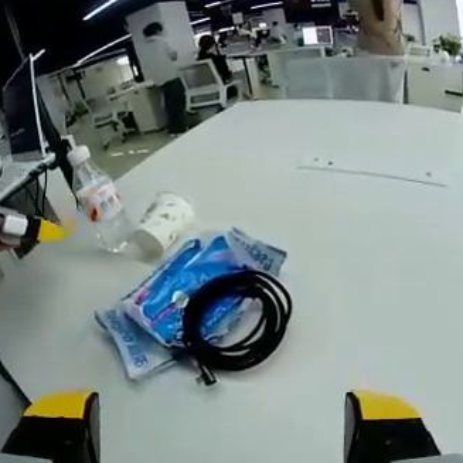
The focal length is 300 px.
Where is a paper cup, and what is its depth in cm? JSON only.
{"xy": [166, 220], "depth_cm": 41.1}
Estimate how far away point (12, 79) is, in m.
0.546
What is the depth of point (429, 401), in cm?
18.5
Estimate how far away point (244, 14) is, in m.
2.635
